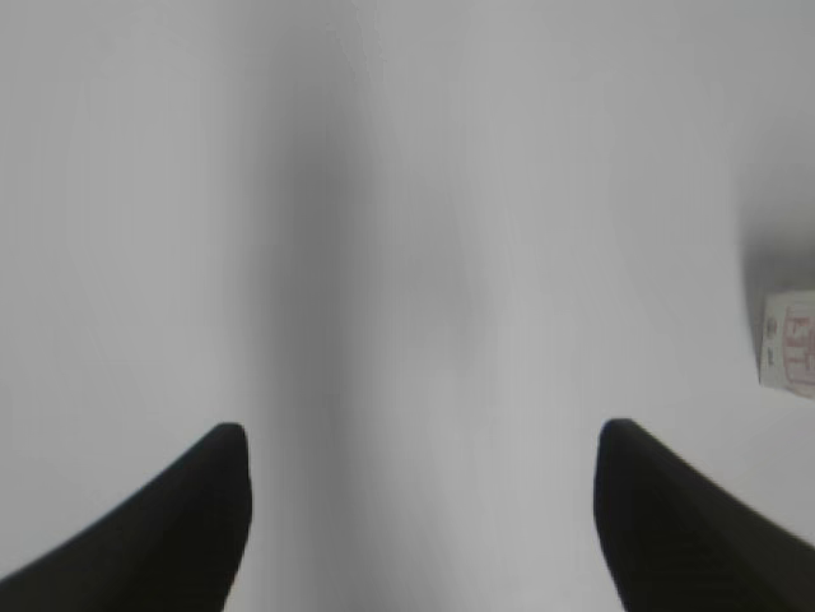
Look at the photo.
In the direction the fingers point, how far is the bottle at (788, 341) ahead of the jaws?
A: 8 centimeters
B: 18 centimeters
C: 12 centimeters
D: 26 centimeters
B: 18 centimeters
The bottle at (788, 341) — left of the gripper or not?
A: No
B: Yes
A: No
